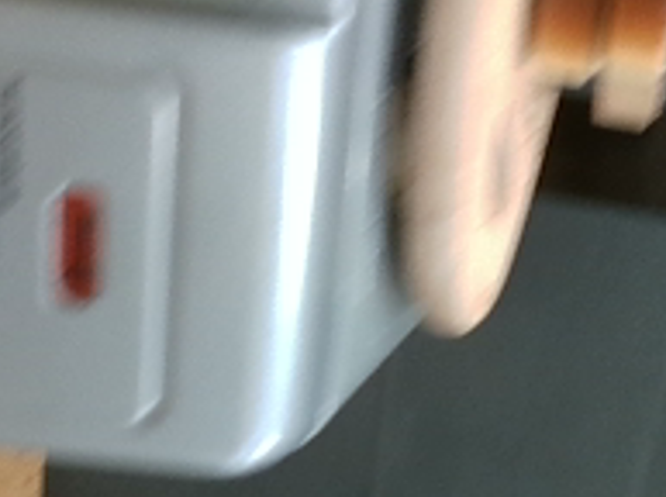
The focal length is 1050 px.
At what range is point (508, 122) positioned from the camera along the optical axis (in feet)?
0.72

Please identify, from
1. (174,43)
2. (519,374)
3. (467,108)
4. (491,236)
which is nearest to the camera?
(174,43)

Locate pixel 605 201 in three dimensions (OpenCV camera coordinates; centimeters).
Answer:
(7.2, -1.2, 28.0)

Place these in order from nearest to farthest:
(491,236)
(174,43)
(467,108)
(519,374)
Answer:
1. (174,43)
2. (467,108)
3. (491,236)
4. (519,374)

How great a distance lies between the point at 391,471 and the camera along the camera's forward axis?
52.0 cm

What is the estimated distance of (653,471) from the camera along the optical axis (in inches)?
18.62

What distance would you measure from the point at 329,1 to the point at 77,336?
0.07 metres

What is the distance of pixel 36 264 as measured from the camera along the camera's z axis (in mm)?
170

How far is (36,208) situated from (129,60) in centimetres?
2.8

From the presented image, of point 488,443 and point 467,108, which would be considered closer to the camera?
point 467,108

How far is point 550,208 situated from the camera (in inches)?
18.63

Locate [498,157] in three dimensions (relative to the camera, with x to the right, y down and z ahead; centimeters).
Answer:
(3.4, -1.9, 22.0)

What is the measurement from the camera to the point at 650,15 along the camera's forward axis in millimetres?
195

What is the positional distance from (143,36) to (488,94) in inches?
2.53

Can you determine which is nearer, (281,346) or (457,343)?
(281,346)

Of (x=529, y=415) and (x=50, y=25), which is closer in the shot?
(x=50, y=25)

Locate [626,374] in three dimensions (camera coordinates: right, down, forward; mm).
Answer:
(131, 56, 471)

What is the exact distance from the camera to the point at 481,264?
21.6cm

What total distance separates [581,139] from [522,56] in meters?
0.08

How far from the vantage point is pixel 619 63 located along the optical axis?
20.4 cm

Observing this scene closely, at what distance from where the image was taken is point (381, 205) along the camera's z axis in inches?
7.74

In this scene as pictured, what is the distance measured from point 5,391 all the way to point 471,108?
9.2cm

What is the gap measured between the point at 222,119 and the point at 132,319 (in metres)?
0.04
